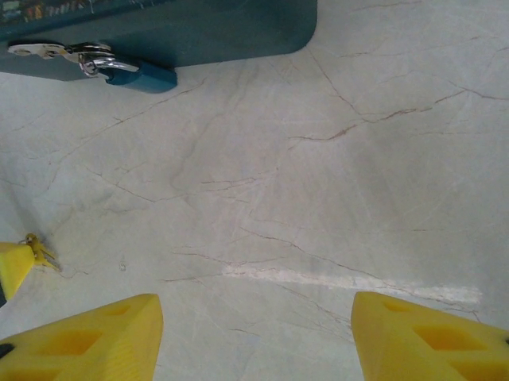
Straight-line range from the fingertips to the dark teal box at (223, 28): 0.09 meters.
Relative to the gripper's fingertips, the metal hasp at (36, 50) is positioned 0.08 meters left, 0.07 meters up and 0.05 meters forward.
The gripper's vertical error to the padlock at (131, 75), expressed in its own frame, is 0.06 meters up.
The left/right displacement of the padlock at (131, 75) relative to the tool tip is 0.06 meters left.
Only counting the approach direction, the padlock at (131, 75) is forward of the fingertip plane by 0.08 meters.
